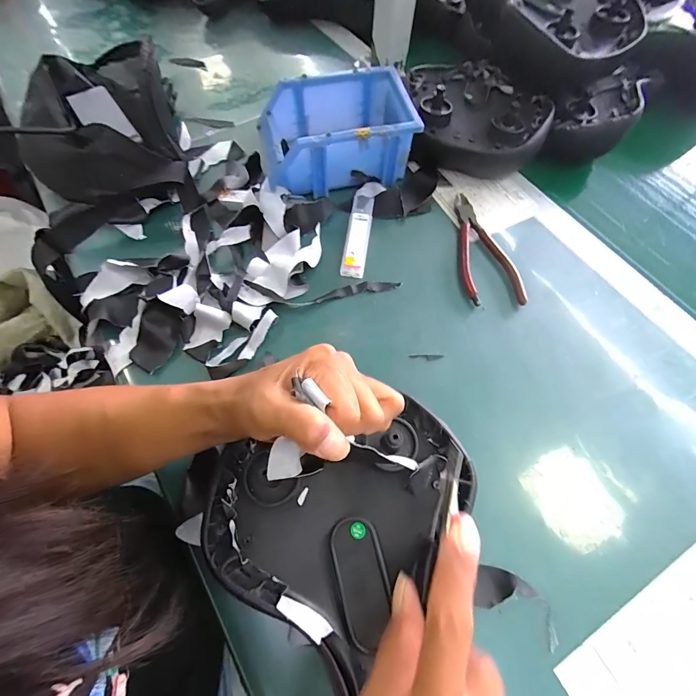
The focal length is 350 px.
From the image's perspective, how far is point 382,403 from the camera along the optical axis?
0.219 m

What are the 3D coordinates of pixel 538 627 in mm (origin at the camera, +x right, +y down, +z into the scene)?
(143, 209, 264)

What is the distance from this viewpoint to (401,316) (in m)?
0.374

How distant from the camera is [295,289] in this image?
0.378m

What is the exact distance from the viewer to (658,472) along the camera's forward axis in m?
0.313

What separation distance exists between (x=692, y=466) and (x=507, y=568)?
7.80 inches

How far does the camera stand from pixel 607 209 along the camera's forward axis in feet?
1.592

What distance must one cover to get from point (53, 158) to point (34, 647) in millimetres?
474

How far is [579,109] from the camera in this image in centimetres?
46.7

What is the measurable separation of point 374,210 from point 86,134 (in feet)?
1.091

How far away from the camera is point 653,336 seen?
14.69 inches

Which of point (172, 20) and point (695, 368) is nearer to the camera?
point (695, 368)

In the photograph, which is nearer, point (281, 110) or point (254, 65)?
point (281, 110)

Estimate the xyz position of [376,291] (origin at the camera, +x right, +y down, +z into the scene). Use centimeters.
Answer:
(3.1, -6.2, 38.5)

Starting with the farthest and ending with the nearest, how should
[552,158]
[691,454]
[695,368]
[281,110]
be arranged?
[552,158] → [281,110] → [695,368] → [691,454]

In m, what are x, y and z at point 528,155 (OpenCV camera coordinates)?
(0.227, -0.242, 0.443)

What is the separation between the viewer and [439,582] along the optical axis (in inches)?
5.94

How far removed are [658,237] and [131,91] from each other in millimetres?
756

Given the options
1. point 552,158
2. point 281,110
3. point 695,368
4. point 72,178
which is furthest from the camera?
point 552,158

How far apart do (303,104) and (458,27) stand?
396mm

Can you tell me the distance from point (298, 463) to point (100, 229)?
38.3 cm

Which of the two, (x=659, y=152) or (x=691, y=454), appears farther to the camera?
(x=659, y=152)

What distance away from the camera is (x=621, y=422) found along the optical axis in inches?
13.08
